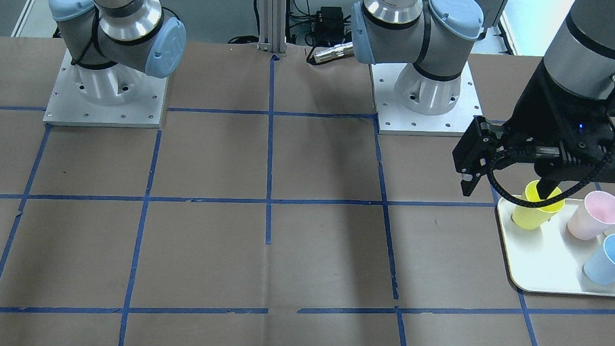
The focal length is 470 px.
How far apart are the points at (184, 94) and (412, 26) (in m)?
0.53
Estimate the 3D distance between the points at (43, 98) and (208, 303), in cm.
65.5
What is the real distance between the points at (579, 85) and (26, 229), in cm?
92.8
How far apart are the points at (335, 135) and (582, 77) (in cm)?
71.1
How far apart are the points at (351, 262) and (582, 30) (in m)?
0.59
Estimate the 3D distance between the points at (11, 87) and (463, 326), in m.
1.12
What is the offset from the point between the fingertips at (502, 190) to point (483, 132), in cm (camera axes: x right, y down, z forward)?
-5.9, -4.6, -9.6
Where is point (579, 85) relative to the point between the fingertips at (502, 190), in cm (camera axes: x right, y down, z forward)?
-0.8, -6.9, -17.0
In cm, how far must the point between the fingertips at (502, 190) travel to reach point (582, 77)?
19.1
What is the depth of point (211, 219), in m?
0.94
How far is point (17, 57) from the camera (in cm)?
114.8
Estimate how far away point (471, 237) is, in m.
0.95
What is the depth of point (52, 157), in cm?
99.8
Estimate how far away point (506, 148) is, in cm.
48.5
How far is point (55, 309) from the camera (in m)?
0.84
